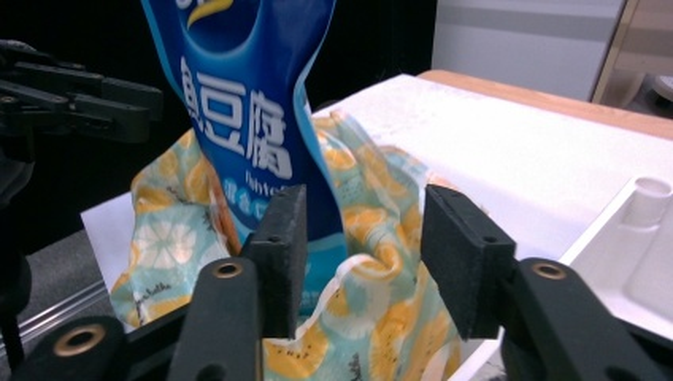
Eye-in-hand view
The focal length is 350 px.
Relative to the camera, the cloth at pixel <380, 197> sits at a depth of 9.3 in.
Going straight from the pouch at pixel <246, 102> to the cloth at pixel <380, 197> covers 4.5 in.
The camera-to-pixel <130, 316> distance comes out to 9.0 in.
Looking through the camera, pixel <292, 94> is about 5.6 in away.
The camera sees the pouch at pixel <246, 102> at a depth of 6.4 in.
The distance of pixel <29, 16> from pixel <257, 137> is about 43.5 in.
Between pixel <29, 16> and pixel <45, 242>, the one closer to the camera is pixel <29, 16>.
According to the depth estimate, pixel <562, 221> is 11.0 in from the camera.
